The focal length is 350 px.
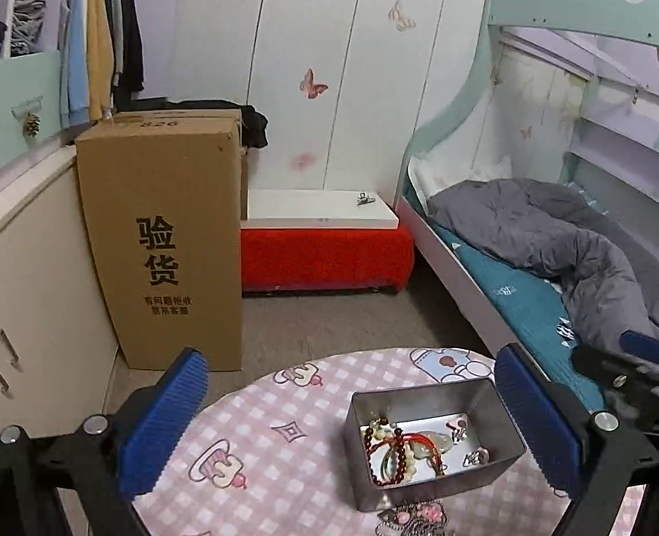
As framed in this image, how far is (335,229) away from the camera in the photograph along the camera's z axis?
1425 mm

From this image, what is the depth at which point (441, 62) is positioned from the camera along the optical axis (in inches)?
54.99

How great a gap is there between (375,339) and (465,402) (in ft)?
3.638

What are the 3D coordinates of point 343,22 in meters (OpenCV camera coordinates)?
(0.043, -1.025, 1.235)

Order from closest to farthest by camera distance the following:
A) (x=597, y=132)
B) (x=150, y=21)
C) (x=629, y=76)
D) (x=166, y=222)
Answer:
1. (x=166, y=222)
2. (x=150, y=21)
3. (x=629, y=76)
4. (x=597, y=132)

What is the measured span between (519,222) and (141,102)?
1.578 metres

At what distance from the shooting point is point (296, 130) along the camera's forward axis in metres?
1.481

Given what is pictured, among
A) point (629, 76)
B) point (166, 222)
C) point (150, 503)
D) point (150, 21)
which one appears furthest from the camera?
point (629, 76)

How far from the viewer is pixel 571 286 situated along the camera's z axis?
3.428ft

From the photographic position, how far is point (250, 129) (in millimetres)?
1191

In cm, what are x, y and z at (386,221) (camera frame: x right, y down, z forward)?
(23.9, -19.8, 147.9)

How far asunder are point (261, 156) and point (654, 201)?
201.2 cm

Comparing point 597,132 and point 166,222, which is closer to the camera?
point 166,222

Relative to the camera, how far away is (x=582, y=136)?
66.17 inches

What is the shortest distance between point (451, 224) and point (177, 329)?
1.090 meters

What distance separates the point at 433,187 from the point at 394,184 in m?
0.258

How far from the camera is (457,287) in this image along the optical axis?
4.085 feet

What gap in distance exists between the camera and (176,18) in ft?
3.509

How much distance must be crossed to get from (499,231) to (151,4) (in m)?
1.629

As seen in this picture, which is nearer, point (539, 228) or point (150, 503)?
point (150, 503)

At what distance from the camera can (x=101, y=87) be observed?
79.8cm

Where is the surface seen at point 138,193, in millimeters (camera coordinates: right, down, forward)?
(-487, -180, 792)

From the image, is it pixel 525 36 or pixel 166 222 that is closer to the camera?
pixel 166 222
